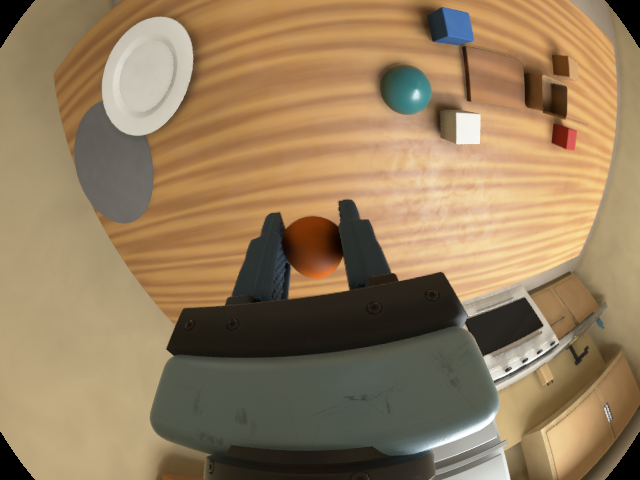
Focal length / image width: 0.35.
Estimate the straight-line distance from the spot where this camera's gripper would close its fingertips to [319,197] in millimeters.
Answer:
308

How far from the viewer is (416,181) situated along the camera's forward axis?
43.2 centimetres

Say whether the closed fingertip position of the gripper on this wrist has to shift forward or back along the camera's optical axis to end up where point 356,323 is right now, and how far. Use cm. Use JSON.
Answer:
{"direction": "back", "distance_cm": 9.6}

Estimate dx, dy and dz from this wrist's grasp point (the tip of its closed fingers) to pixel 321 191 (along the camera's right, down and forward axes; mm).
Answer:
(8, -86, 291)

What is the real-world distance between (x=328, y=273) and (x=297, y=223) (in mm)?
35

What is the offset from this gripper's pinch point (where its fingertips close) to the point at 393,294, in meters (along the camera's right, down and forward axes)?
(0.027, 0.027, -0.091)

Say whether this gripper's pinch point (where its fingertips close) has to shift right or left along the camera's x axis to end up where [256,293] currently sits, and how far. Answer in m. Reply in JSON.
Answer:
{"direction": "left", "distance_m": 0.021}

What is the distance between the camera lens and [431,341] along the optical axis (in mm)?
47

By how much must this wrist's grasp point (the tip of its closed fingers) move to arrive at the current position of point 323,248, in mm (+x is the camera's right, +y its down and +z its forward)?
(7, 16, -30)

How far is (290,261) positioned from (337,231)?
3.3cm

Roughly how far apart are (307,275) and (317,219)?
34 mm

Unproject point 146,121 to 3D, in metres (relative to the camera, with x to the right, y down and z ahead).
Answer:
(-0.352, -0.241, 0.315)

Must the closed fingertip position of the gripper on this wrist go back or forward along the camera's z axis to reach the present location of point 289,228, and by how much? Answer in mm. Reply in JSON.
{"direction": "back", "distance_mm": 22}

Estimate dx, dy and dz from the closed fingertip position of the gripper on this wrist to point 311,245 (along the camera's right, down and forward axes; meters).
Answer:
(0.000, 0.014, -0.031)

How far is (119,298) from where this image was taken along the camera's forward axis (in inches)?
30.76

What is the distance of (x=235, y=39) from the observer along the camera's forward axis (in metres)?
0.263

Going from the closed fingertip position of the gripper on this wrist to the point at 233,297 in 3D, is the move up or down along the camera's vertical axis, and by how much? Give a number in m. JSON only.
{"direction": "down", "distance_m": 0.035}

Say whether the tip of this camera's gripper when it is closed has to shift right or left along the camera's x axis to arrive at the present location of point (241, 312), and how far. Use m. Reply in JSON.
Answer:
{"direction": "left", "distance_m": 0.020}

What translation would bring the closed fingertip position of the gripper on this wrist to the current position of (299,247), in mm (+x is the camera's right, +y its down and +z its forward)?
(-6, 15, -30)

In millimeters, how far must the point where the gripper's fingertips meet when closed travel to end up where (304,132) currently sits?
289
